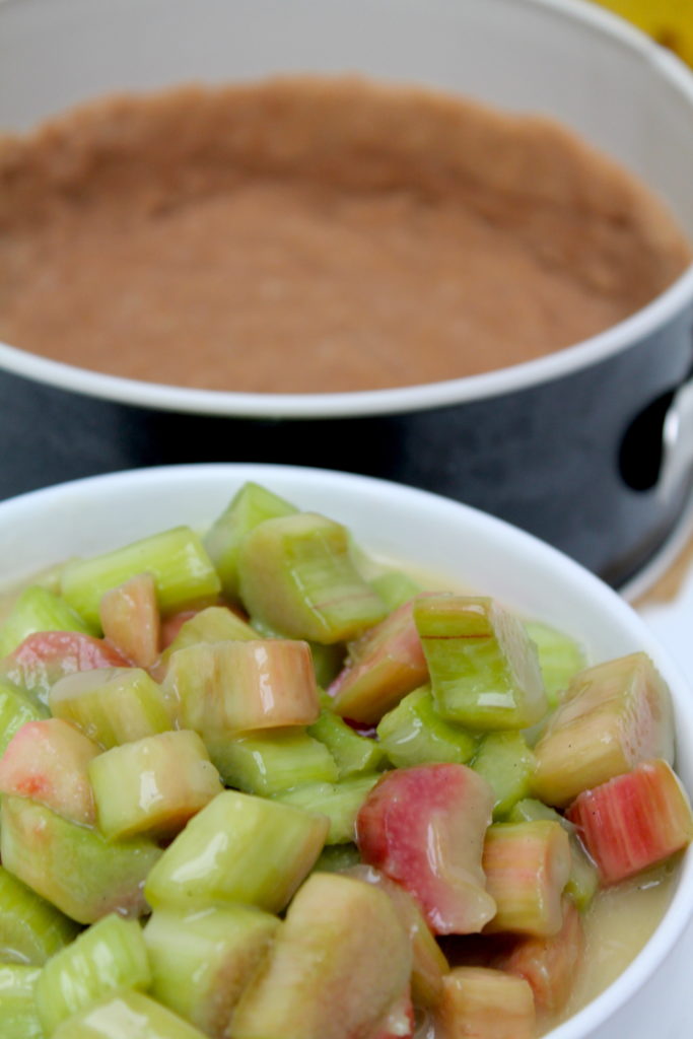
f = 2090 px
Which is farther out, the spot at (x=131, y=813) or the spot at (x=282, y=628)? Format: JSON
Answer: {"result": "spot at (x=282, y=628)"}
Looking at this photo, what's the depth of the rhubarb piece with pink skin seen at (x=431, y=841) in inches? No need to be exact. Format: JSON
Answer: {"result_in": 13}
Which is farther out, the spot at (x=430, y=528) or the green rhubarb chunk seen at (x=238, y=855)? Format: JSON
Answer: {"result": "spot at (x=430, y=528)"}
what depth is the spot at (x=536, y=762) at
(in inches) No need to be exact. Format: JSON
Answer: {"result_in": 14}
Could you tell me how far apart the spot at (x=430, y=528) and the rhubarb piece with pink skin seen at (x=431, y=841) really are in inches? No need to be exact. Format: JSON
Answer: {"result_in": 4}
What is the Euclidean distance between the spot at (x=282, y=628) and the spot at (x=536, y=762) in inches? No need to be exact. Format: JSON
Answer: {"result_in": 2}
